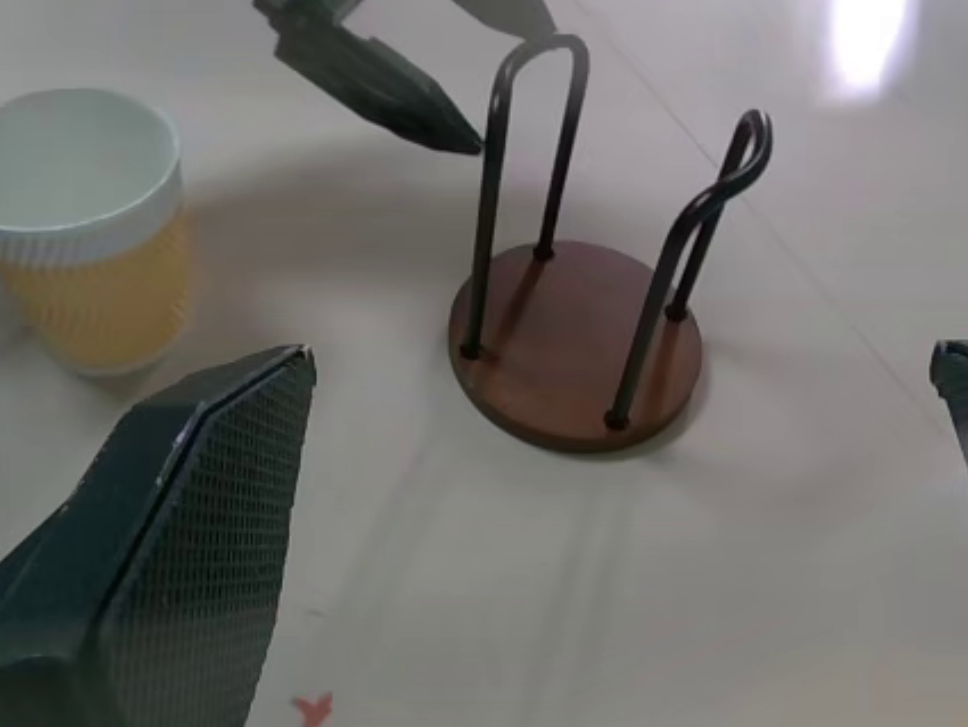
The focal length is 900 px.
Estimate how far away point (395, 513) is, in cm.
31.7
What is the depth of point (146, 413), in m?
0.078
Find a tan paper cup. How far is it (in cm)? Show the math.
Location: (62, 181)
Edge pixels: (10, 100), (180, 331)
Apparent size = √((180 - 10)² + (331 - 100)²) = 287 px
Real size ≈ 9.8 cm
Depth = focal length · real size / apparent size = 900 · 9.8 / 287 = 30.7 cm
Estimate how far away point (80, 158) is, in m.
0.309
